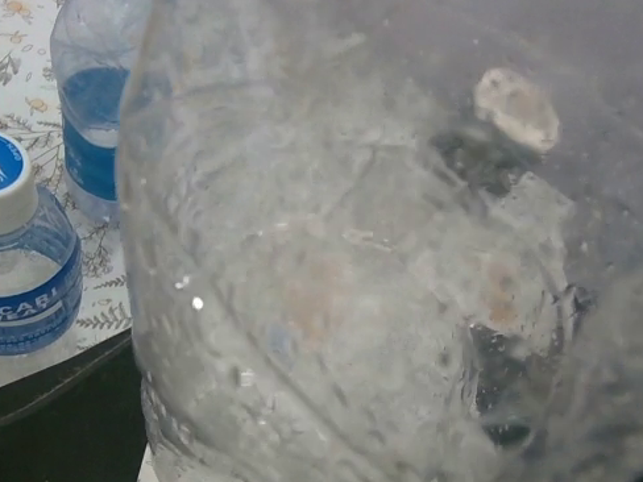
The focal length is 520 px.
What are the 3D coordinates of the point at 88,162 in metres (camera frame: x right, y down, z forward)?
(-0.150, -0.050, 0.334)

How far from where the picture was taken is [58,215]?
0.213 meters

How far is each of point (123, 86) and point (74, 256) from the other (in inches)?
4.48

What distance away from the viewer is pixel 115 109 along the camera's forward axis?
297 mm

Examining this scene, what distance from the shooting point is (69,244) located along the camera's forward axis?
21.4cm

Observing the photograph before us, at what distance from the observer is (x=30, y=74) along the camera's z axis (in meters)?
0.447

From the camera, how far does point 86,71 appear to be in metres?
0.280

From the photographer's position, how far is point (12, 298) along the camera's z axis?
0.653ft

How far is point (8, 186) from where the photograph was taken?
0.555 ft

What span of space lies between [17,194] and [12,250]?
29 millimetres

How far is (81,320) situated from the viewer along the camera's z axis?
359 mm

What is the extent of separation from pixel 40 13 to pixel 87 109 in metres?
0.263

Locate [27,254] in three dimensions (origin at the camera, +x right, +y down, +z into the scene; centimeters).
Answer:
(-11.2, 0.5, 19.5)

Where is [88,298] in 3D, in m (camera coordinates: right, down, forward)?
(-0.168, 0.041, 0.369)

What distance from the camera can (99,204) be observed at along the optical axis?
0.376 metres
